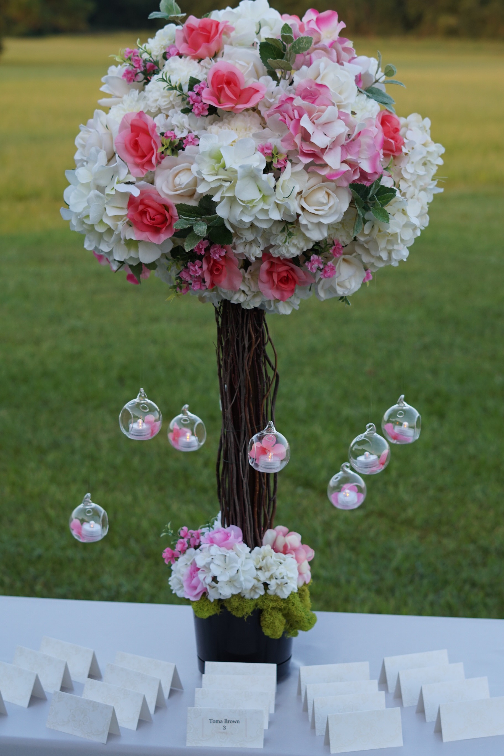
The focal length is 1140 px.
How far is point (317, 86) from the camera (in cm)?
136.8
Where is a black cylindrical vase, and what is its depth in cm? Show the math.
Location: (239, 642)
Endpoints: (195, 630), (291, 654)
Span in pixels = √((291 − 195)² + (654 − 630)²) = 99 px
Physical span ≈ 13.8 cm
Distance = focal length × physical span ÷ span in pixels = 1140 × 13.8 ÷ 99 = 158.9 cm
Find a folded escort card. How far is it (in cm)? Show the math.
Location: (225, 728)
Endpoints: (187, 726), (264, 729)
Span in pixels = √((264 − 187)² + (729 − 726)²) = 77 px
Physical span ≈ 9.8 cm
Distance = focal length × physical span ÷ span in pixels = 1140 × 9.8 ÷ 77 = 145.1 cm
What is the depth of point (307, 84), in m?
1.371
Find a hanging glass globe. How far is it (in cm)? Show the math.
Location: (88, 522)
Endpoints: (87, 493), (90, 543)
Span in pixels = √((90 − 87)² + (543 − 493)²) = 50 px
Physical span ≈ 7.3 cm
Distance = focal length × physical span ÷ span in pixels = 1140 × 7.3 ÷ 50 = 166.4 cm
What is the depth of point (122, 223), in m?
1.377
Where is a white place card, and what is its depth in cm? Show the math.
Location: (363, 730)
Endpoints: (325, 735), (401, 726)
Span in pixels = √((401 − 325)² + (735 − 726)²) = 77 px
Physical span ≈ 9.7 cm
Distance = focal length × physical span ÷ span in pixels = 1140 × 9.7 ÷ 77 = 143.6 cm
